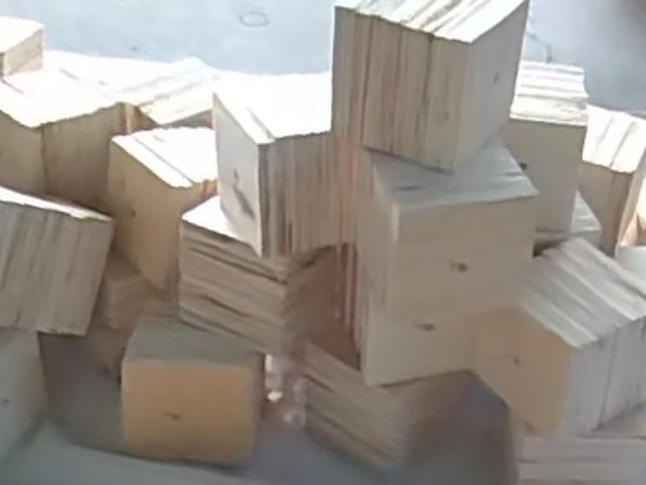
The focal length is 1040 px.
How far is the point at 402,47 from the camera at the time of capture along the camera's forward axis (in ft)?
2.029

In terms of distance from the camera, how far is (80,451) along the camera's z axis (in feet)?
2.557

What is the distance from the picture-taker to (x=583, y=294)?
70.2 centimetres

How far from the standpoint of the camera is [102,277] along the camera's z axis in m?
0.832

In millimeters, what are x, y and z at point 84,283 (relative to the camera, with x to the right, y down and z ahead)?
(-180, 30, 819)

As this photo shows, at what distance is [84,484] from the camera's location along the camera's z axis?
0.754 metres

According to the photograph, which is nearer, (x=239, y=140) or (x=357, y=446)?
(x=239, y=140)

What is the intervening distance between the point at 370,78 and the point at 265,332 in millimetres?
218

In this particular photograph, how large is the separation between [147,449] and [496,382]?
26.7cm

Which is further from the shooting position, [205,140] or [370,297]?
[205,140]

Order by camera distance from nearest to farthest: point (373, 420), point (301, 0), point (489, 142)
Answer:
point (489, 142) → point (373, 420) → point (301, 0)

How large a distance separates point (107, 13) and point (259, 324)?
86.2 centimetres

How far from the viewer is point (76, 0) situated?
59.85 inches

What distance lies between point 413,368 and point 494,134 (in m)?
0.188

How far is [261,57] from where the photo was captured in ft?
4.880

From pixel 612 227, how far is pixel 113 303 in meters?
0.413

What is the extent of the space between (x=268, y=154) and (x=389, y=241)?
98 mm

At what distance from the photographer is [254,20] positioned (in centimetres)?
152.5

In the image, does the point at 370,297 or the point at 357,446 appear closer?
the point at 370,297

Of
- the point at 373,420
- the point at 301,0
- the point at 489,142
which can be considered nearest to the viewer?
the point at 489,142

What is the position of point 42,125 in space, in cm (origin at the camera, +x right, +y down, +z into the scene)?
(-22.2, -9.4, 85.8)

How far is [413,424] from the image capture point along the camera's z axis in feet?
2.599

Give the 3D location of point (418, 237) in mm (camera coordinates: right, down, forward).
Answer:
(59, -3, 632)
